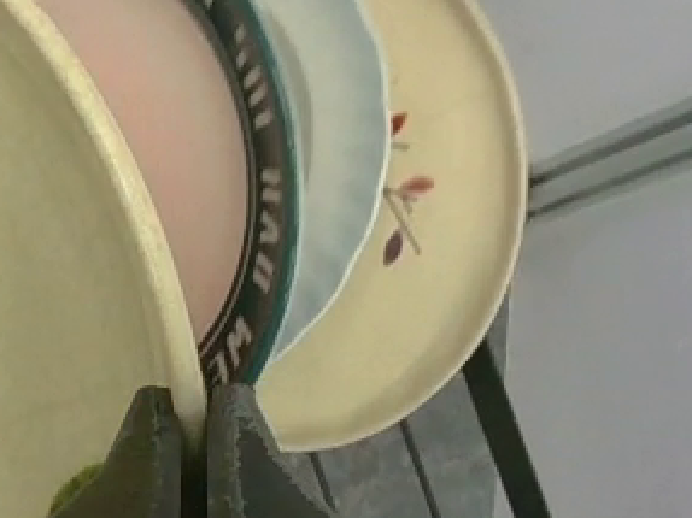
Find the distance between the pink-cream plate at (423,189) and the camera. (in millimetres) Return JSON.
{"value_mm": 373}
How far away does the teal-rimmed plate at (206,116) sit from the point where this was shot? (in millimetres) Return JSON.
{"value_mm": 305}
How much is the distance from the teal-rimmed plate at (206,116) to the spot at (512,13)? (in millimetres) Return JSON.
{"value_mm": 352}
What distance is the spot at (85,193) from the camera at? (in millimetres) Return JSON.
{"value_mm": 155}
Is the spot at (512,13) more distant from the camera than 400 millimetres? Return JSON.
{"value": true}
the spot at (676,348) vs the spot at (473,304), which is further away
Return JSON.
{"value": "spot at (676,348)"}
